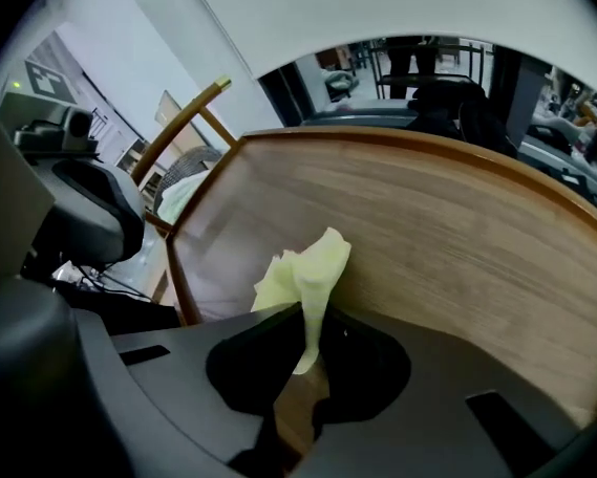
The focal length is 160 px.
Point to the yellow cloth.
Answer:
(303, 268)

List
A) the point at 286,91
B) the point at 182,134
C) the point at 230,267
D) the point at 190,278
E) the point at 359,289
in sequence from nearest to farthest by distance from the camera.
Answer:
the point at 359,289
the point at 230,267
the point at 190,278
the point at 286,91
the point at 182,134

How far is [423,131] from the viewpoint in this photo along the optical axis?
0.303m

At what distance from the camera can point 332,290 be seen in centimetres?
11.1

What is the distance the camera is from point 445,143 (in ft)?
0.288

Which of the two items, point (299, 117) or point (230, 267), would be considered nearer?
point (230, 267)

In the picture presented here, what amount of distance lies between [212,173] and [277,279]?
28.8 cm

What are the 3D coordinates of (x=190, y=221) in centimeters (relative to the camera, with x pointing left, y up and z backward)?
(20.9, 3.1, -27.6)

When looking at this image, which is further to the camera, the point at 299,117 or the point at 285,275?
the point at 299,117

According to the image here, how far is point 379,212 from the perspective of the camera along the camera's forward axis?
0.374 feet

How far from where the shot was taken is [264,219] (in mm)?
174

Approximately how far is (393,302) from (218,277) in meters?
0.175

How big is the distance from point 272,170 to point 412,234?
18.7 centimetres

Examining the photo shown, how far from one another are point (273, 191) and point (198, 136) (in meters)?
0.900

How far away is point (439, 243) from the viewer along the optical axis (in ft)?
0.276

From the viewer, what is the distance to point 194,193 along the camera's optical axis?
290mm

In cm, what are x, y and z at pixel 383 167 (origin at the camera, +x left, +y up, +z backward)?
(-7.8, 6.6, -12.5)

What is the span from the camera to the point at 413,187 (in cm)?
10.5
